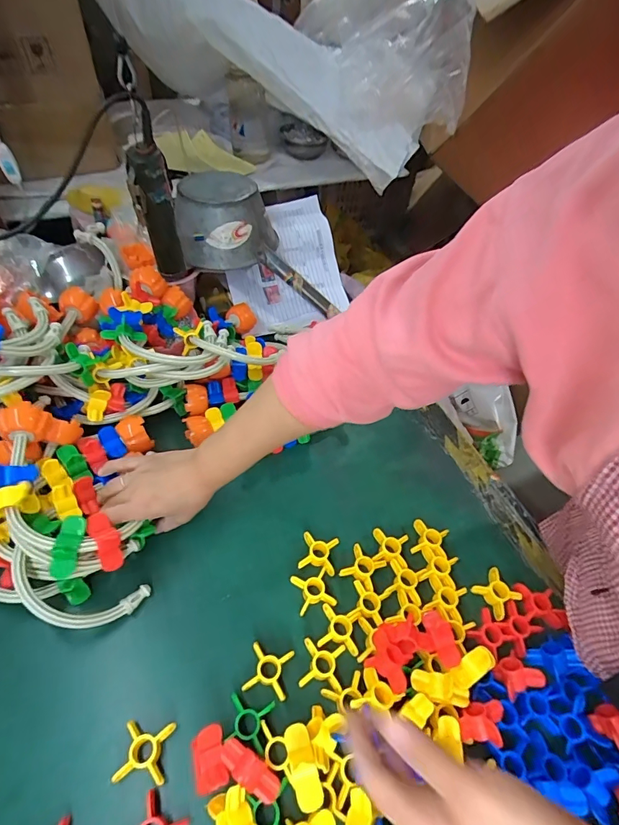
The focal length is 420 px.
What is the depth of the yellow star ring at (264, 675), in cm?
40.9
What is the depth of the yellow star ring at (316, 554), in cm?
48.9
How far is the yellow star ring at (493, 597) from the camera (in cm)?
47.6
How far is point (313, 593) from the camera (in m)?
0.453
